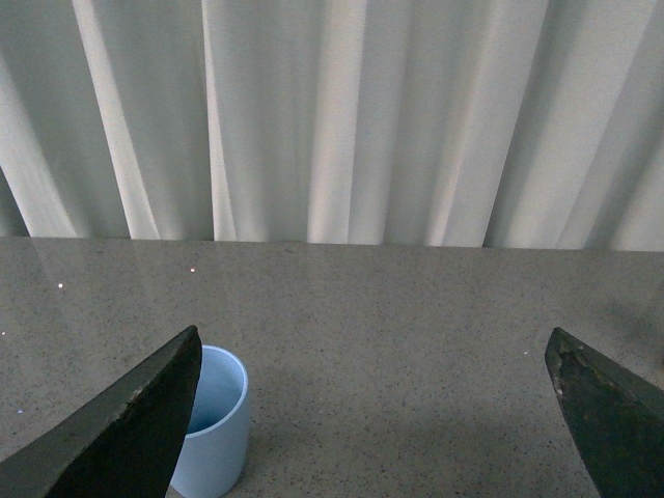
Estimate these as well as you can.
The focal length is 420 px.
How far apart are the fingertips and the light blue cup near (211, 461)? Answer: 9.3 inches
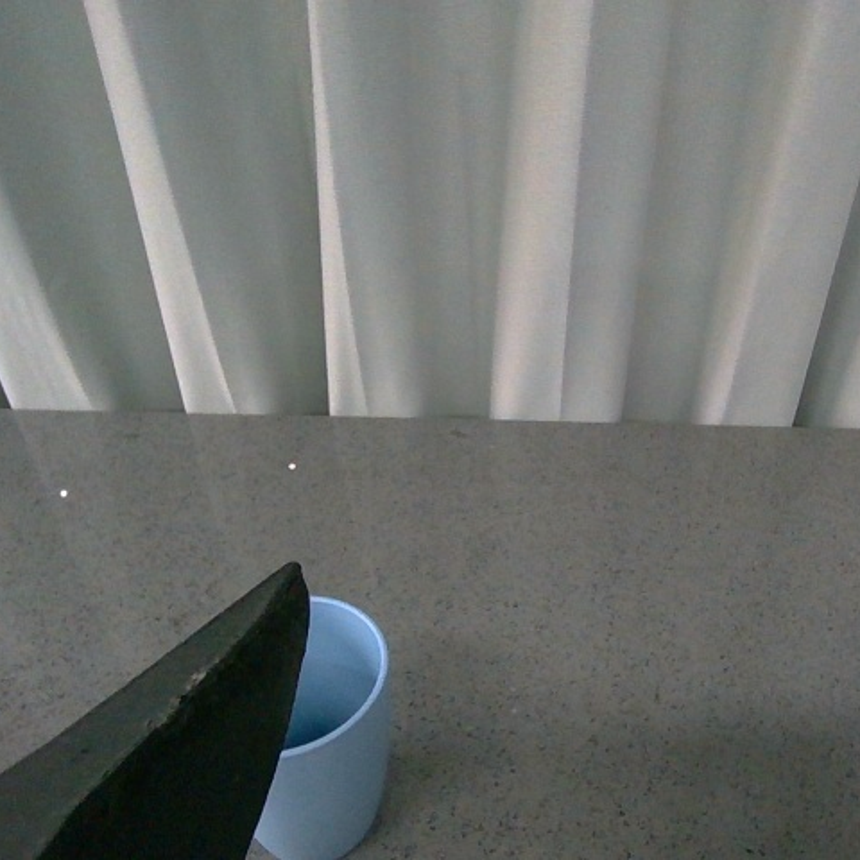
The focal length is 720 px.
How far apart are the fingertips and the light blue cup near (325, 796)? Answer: 9.3 inches
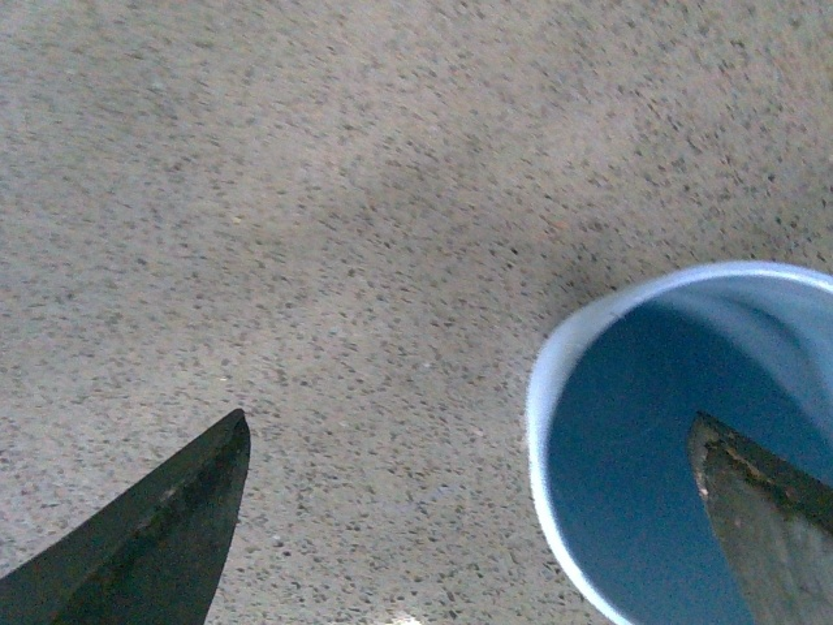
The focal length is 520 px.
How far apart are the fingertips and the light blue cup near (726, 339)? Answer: 3.8 inches
